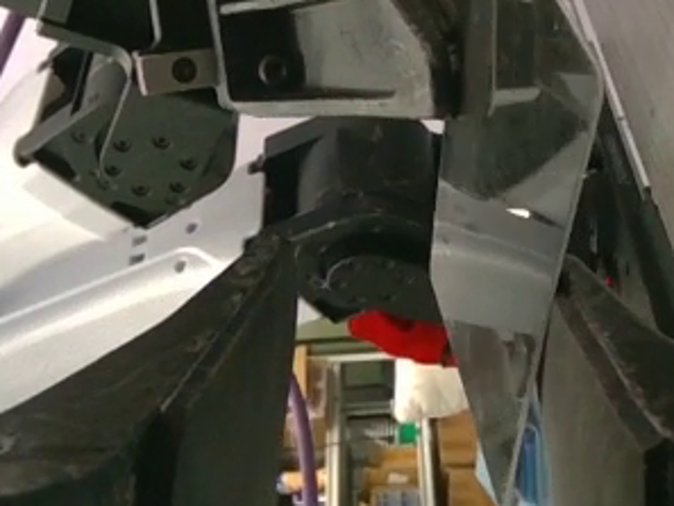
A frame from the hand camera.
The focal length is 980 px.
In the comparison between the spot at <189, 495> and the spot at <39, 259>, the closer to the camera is the spot at <189, 495>.
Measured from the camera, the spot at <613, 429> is 82 mm away.
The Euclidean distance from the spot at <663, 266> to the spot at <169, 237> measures 208 mm.
